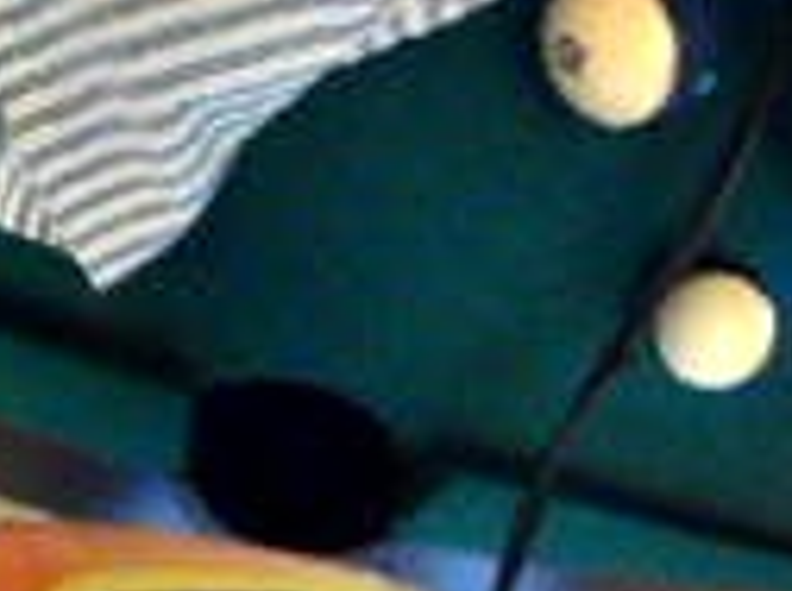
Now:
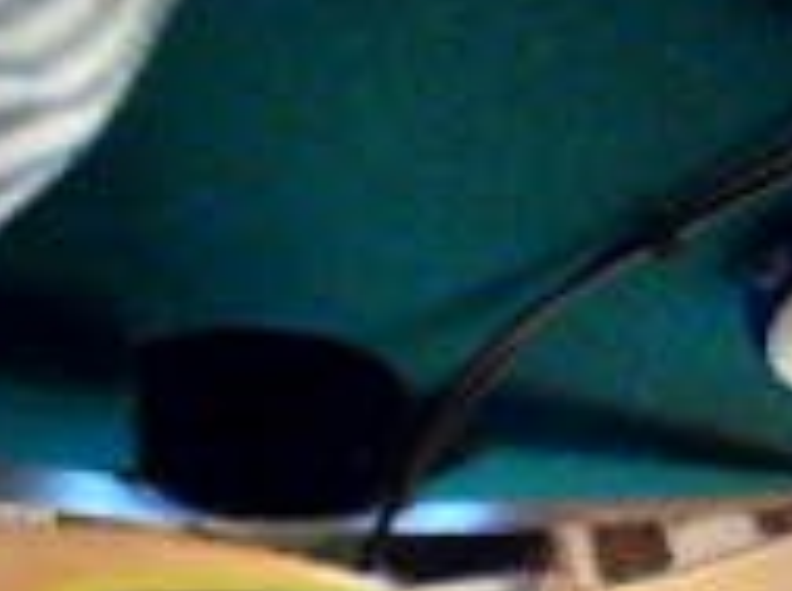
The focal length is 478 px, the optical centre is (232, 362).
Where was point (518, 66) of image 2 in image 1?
[420, 204]
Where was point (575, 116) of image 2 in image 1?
[467, 228]
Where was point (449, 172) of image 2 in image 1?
[394, 277]
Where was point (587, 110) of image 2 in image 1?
[474, 223]
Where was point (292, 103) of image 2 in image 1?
[294, 241]
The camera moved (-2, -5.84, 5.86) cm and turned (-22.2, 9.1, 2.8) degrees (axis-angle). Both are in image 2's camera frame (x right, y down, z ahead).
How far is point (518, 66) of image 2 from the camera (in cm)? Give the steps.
Match in image 1: (420, 204)
Lens distortion: too large to triangulate
Estimated depth ≈ 8.0 cm
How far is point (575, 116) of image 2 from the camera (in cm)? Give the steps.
Match in image 1: (467, 228)
Lens distortion: too large to triangulate
Estimated depth ≈ 8.7 cm
